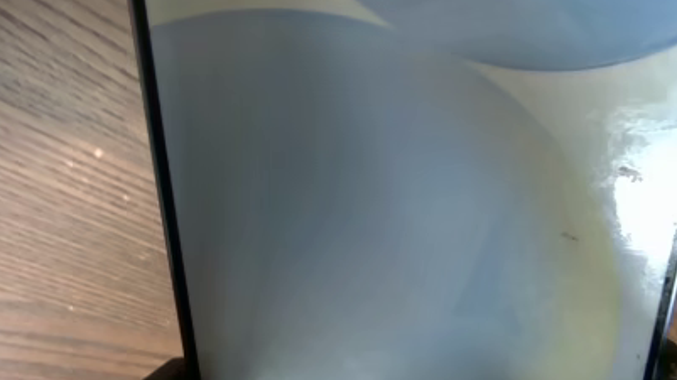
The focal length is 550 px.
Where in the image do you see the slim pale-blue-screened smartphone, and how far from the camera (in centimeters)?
(431, 195), 7.5 centimeters

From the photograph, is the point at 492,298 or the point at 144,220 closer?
the point at 492,298

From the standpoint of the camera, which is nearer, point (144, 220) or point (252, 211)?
point (252, 211)

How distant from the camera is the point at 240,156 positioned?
77mm

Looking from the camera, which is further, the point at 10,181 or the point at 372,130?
the point at 10,181

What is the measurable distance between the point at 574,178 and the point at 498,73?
0.018m

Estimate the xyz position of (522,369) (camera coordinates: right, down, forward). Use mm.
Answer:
(29, 28, 84)

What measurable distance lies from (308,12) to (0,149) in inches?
5.72

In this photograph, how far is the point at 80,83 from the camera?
0.542 feet

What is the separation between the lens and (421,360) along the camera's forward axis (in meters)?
0.085

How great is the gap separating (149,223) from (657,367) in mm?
168

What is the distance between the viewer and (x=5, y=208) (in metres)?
0.191

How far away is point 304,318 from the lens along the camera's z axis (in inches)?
3.33

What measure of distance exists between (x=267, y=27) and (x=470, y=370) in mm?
59

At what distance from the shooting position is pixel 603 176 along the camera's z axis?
7.2 cm

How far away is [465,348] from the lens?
84 millimetres

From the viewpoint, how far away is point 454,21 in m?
0.068

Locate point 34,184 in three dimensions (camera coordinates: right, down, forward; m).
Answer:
(-0.097, -0.002, 0.186)
